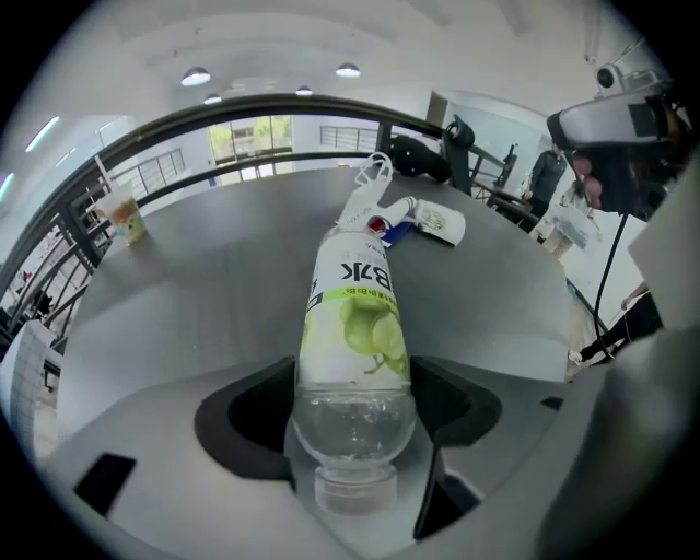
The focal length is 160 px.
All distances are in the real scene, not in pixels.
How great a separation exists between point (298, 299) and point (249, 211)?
0.264m

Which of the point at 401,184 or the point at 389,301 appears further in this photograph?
the point at 401,184

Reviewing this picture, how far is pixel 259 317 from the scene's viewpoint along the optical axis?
15.7 cm

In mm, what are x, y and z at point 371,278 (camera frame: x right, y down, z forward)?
(11, 0, 98)

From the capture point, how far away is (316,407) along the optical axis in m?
0.059

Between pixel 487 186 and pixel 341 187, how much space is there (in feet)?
4.863

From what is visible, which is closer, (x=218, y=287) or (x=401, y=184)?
(x=218, y=287)

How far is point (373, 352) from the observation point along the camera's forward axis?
7.2 centimetres

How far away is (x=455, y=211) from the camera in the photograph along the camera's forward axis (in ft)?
0.895

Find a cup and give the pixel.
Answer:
(126,219)

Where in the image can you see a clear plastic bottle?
[350, 316]

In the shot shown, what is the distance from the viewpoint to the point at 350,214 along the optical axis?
25.2 cm

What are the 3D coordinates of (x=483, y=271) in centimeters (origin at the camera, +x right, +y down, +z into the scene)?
(22.4, -1.0, 23.9)

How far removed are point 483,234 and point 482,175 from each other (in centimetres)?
180.7

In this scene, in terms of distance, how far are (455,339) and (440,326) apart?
0.022 metres

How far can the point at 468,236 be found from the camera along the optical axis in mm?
315

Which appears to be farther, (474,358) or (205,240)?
(205,240)

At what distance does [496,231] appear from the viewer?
14.39 inches

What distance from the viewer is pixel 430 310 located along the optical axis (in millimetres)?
182
